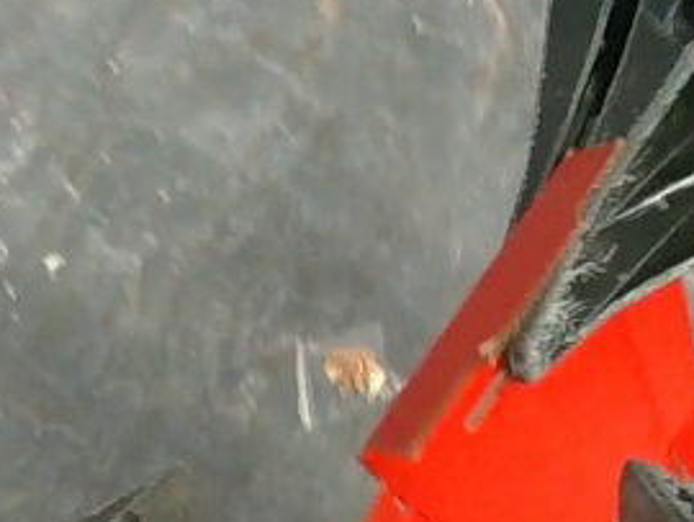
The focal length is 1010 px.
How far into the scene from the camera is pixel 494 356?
0.659ft

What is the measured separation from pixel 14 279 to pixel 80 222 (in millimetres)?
42

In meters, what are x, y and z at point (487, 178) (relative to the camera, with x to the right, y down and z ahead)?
(0.079, -0.045, 0.567)

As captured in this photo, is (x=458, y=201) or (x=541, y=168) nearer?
(x=541, y=168)

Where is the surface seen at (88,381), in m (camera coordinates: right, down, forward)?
(-0.111, 0.052, 0.439)

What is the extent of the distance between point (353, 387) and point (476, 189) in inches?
5.76

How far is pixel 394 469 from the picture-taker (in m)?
0.192

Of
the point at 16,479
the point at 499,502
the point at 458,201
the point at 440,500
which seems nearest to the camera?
the point at 440,500

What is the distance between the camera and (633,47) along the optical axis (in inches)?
8.18

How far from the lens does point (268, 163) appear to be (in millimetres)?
525

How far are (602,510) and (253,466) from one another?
0.198 metres

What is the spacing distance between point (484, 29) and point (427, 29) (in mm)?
39

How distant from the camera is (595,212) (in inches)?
8.14

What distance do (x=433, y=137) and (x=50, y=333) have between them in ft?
0.778

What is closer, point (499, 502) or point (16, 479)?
point (499, 502)

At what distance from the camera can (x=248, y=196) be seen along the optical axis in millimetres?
512

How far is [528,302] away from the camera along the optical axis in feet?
0.659

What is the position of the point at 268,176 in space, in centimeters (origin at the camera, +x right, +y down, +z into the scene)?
(-3.9, -4.2, 52.0)

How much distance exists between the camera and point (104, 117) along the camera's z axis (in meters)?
0.508

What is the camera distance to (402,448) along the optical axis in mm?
189

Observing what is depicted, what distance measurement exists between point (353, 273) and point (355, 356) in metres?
0.046

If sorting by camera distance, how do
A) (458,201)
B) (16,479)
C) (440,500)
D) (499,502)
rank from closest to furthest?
(440,500) < (499,502) < (16,479) < (458,201)

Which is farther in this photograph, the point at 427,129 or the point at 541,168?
the point at 427,129
